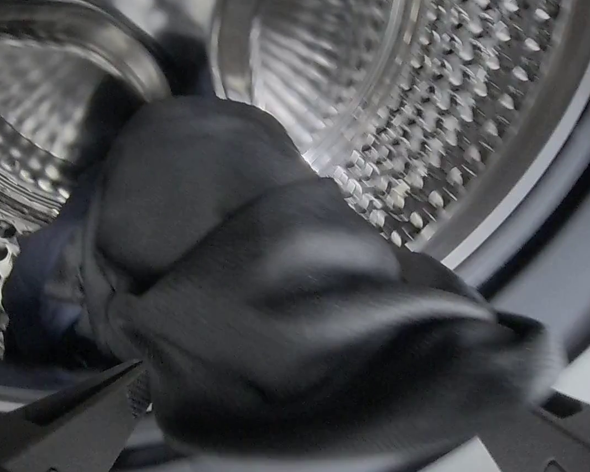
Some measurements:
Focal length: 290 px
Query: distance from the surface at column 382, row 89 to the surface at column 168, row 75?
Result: Around 24.9 centimetres
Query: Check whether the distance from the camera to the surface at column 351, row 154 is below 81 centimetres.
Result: Yes
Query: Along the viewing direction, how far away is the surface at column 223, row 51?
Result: Around 19.7 centimetres
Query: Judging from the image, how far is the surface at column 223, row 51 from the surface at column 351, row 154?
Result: Around 20.7 centimetres
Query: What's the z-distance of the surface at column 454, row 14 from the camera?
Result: Around 20.9 centimetres
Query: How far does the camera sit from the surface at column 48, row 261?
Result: Around 14.2 centimetres
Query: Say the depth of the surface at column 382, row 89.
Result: Around 31.9 centimetres
